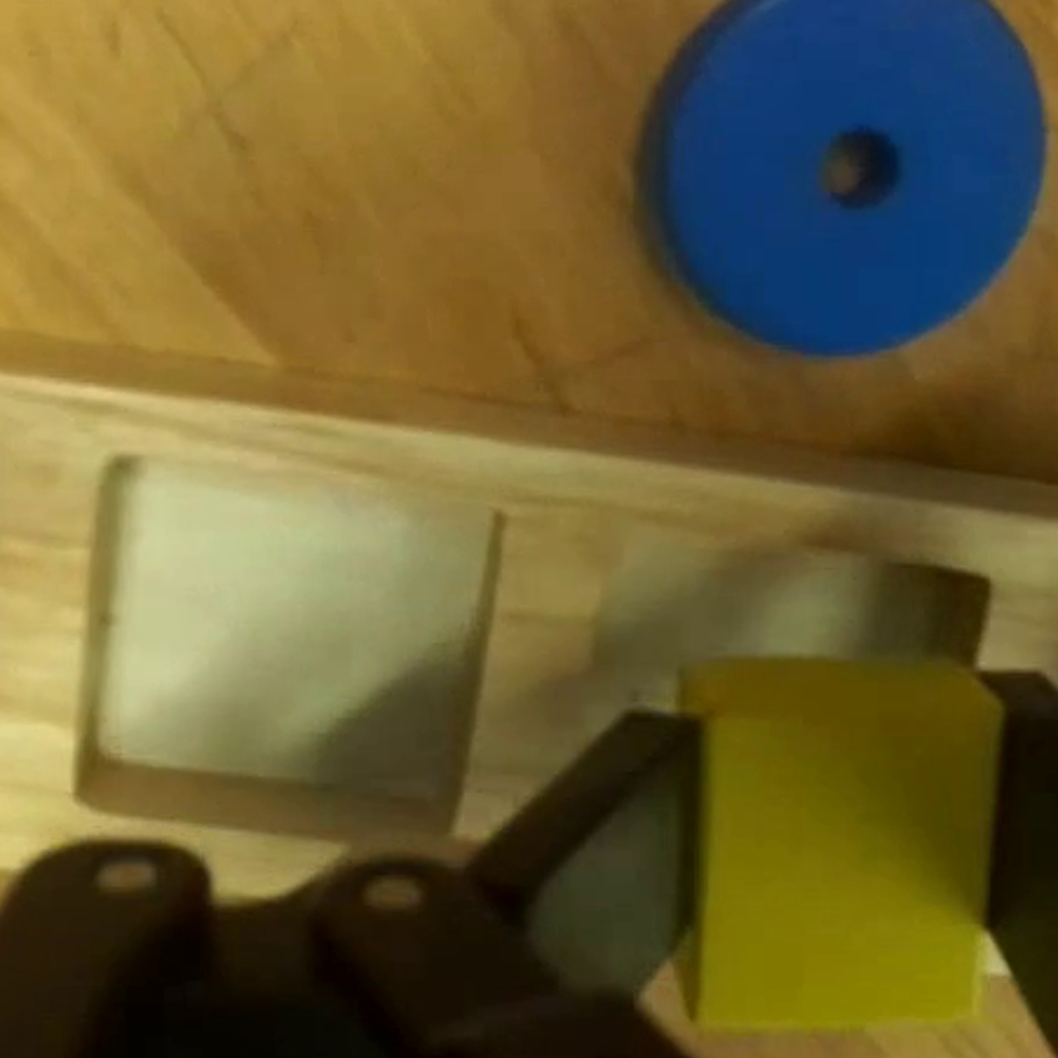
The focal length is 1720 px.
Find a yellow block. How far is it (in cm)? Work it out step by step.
Pixel: (850, 744)
Edge pixels: (841, 662), (841, 1026)
Span in pixels = 1026 - 662 = 364 px
Real span ≈ 3.3 cm
Distance = focal length × real span / span in pixels = 1720 × 3.3 / 364 = 15.6 cm
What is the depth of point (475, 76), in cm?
16.6
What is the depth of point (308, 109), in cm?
16.6
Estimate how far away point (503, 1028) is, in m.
0.102
